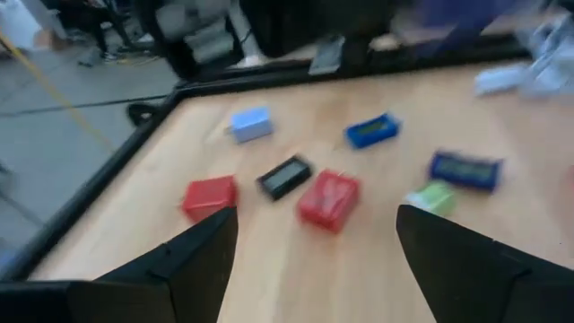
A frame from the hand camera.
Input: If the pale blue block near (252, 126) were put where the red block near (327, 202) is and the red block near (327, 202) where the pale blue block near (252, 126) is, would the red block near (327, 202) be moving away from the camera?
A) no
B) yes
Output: B
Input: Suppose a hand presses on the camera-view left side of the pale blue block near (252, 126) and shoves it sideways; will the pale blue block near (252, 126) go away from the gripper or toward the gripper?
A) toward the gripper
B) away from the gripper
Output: A
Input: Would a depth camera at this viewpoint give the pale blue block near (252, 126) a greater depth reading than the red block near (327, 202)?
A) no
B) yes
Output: B
